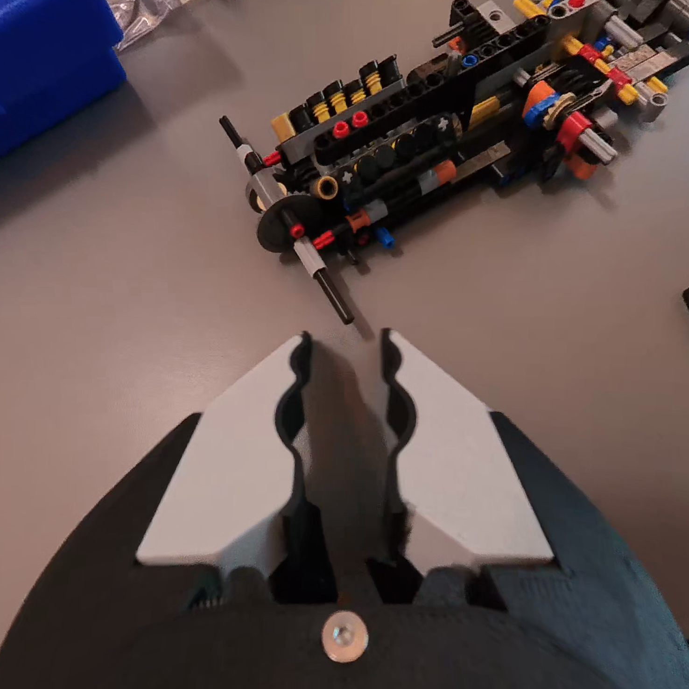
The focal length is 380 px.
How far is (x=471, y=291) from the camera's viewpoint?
6.25 inches

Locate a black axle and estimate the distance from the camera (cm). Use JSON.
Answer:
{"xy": [328, 284], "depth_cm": 14.6}

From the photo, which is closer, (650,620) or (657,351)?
(650,620)

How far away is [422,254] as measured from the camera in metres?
0.166

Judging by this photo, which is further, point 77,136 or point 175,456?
point 77,136

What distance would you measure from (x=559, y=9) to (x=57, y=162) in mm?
235

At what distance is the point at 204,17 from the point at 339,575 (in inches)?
11.22

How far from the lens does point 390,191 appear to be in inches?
5.94

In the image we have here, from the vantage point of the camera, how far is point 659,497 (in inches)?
5.03

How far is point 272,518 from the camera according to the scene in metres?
0.066

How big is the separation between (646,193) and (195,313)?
20.0cm

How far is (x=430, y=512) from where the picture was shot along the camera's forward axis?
0.219 ft

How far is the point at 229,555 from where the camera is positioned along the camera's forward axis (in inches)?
2.37

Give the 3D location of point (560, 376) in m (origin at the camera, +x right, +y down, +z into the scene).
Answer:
(0.084, 0.013, 0.144)

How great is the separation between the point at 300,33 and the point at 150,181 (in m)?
0.112

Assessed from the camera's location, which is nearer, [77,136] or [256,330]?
[256,330]

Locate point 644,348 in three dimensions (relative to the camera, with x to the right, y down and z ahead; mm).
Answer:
(116, 3, 145)

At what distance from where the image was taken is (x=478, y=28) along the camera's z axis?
17.0 centimetres
